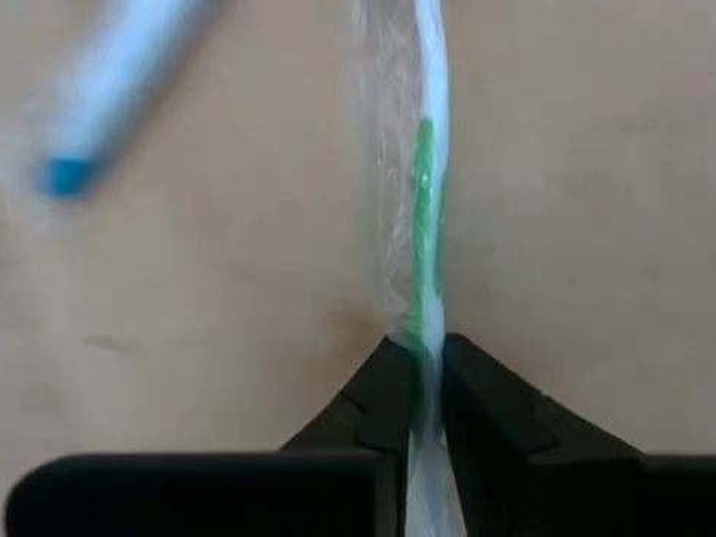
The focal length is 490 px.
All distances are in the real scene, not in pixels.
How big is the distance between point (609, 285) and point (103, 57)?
105 millimetres

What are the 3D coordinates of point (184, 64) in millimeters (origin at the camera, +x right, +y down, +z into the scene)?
(-33, -38, 92)

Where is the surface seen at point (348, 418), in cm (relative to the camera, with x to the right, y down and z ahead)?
(-0.1, 2.1, 6.7)

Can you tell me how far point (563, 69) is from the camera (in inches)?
3.62

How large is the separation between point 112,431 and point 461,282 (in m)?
0.07

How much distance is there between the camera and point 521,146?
92 millimetres

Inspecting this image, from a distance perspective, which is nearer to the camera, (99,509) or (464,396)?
(99,509)

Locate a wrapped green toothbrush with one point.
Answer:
(422, 194)

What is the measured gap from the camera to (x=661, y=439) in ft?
0.30

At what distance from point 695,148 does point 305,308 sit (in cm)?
8.2

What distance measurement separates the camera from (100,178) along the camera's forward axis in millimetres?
92

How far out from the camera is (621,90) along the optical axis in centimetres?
9.2

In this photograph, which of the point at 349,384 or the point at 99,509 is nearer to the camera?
the point at 99,509

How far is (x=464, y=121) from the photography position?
3.65 inches

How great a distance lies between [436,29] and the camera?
94 mm

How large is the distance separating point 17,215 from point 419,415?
0.08 metres

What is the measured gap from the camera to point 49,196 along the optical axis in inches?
3.64
